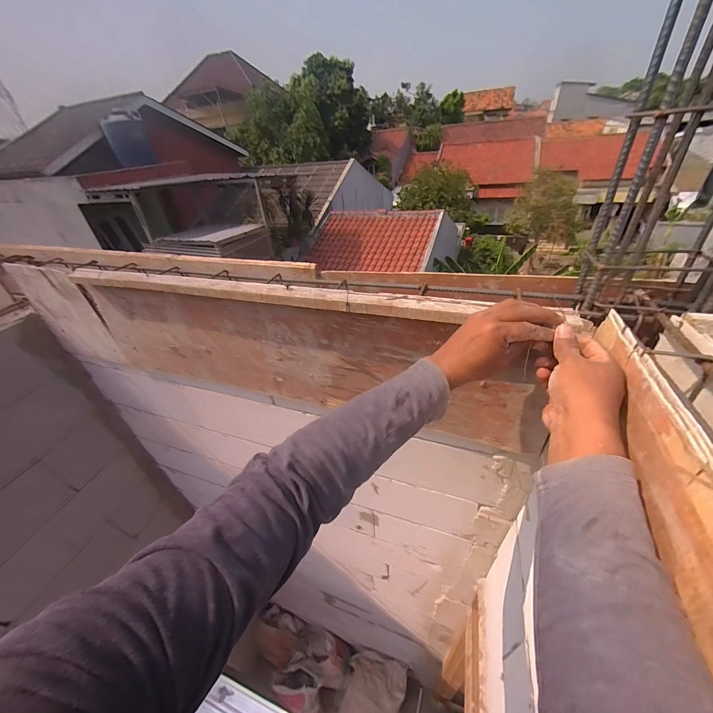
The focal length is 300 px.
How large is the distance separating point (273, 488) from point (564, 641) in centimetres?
25.6

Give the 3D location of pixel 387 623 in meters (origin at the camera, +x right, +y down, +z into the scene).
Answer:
(0.171, 1.488, 1.689)

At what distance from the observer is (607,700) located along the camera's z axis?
18.9cm

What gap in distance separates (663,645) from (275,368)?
0.669 metres

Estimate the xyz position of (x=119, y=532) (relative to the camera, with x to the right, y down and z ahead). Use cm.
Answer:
(-101.5, 75.4, 129.8)

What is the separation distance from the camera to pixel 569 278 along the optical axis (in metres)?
0.505

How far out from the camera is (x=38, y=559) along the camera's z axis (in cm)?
109.0

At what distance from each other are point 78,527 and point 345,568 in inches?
43.02

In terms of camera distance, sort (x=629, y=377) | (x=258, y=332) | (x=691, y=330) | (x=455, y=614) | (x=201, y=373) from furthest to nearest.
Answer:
(x=455, y=614), (x=201, y=373), (x=258, y=332), (x=691, y=330), (x=629, y=377)

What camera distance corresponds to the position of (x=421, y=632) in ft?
4.891

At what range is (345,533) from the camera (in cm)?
132.1

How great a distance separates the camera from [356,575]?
4.532 feet

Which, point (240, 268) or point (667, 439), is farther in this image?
point (240, 268)

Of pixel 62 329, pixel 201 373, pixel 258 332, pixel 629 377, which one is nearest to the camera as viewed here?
pixel 629 377

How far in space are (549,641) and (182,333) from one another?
852mm

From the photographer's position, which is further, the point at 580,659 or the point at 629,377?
the point at 629,377

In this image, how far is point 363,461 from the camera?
350 mm

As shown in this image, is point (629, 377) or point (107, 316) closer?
point (629, 377)

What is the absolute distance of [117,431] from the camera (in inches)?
47.68

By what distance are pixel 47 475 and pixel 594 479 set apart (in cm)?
149.1

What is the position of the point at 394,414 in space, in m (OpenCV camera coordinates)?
(0.046, 0.070, 0.368)

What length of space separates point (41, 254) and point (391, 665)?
301.8cm

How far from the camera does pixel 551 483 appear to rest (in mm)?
290
